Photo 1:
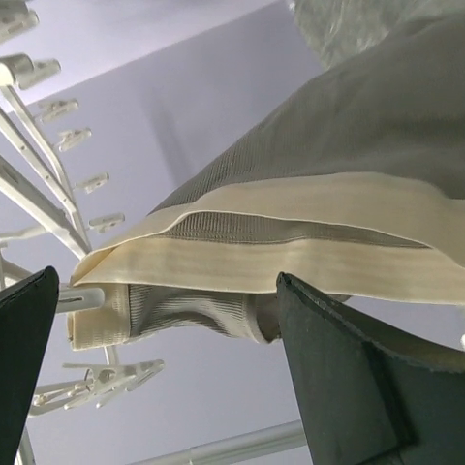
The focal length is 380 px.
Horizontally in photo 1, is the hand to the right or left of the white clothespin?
Right.
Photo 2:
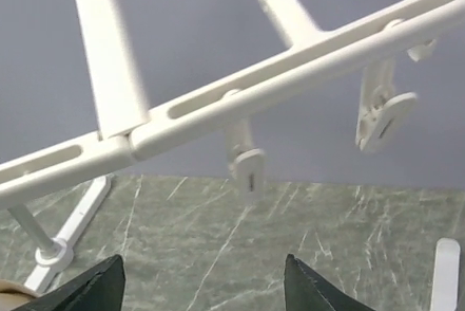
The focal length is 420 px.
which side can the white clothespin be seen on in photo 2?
Right.
